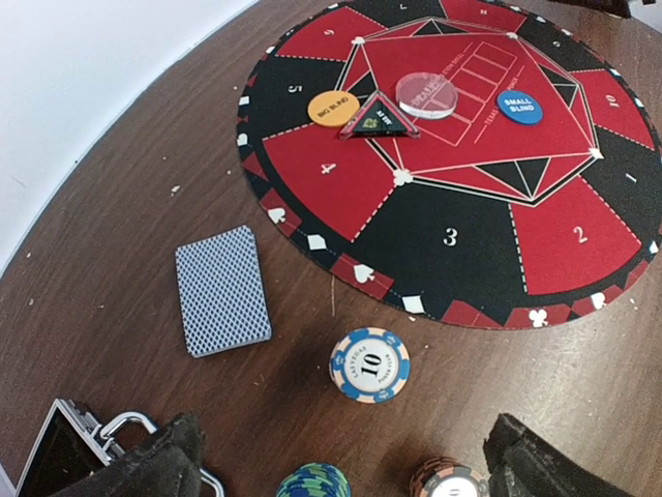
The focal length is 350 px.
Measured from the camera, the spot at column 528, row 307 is 225 mm away.
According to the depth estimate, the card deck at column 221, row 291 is 238 mm from the camera.
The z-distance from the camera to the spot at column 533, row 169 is 268 mm.
